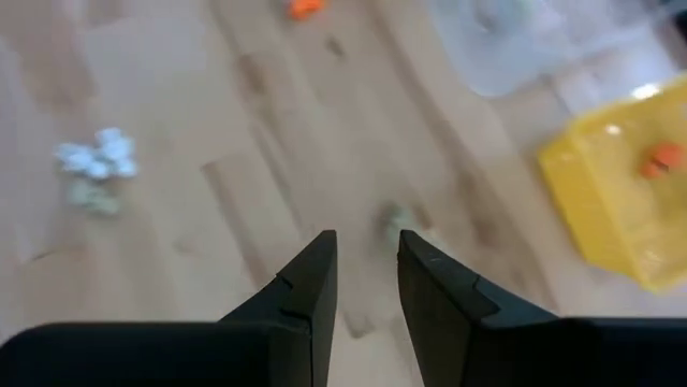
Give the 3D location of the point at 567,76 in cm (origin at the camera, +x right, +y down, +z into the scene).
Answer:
(18.3, -9.3, 28.0)

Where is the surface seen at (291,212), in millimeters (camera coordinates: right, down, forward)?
(-35, 15, 246)

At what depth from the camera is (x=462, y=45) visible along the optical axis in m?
0.275

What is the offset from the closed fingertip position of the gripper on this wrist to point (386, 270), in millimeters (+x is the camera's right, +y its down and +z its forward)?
(21, 37, 137)

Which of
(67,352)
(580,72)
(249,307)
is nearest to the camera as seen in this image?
(67,352)

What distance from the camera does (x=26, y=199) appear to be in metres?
0.232

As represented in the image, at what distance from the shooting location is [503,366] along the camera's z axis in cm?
5.2

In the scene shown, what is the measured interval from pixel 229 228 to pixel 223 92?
99 millimetres

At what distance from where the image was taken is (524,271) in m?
0.254

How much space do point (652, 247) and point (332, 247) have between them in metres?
0.272

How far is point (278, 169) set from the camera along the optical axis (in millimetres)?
250

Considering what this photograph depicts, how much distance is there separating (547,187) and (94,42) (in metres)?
0.354

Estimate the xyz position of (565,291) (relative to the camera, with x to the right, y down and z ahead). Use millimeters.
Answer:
(164, 74, 254)

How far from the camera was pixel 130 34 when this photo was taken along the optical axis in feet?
0.837

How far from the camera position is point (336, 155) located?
0.255 m

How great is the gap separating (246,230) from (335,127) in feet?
0.320

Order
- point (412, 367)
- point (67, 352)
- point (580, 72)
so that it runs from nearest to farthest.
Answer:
point (67, 352)
point (412, 367)
point (580, 72)

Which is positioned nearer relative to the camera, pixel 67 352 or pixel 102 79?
pixel 67 352

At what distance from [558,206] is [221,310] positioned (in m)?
0.255

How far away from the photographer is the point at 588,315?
25.3 centimetres

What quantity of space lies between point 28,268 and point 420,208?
10.50 inches

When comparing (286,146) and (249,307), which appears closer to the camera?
(249,307)

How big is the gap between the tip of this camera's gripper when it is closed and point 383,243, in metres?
0.142

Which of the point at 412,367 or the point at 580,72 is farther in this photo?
the point at 580,72

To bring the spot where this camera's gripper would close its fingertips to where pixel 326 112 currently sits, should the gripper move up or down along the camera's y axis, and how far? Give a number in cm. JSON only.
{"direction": "up", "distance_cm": 7.7}

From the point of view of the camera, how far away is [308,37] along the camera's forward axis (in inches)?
10.50

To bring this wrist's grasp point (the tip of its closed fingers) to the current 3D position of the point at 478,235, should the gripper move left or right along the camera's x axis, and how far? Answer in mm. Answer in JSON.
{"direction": "right", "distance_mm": 89}
